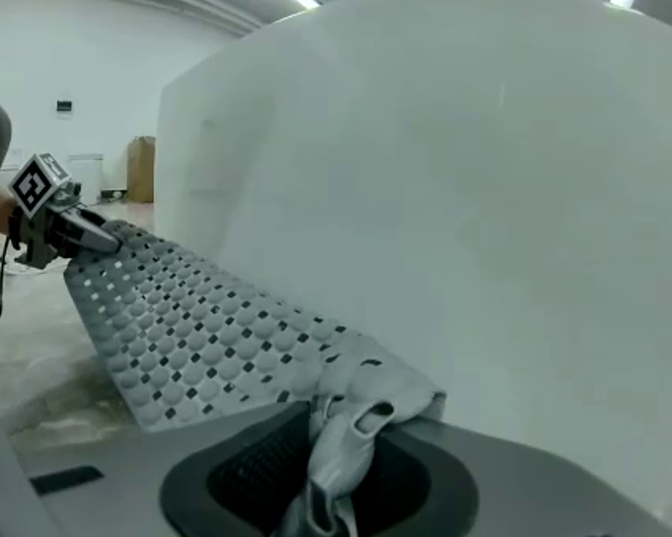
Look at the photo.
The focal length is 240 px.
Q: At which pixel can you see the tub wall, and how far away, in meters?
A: 536,241, 0.189 meters
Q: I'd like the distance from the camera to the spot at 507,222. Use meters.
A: 0.203
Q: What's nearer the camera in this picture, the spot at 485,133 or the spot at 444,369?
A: spot at 485,133
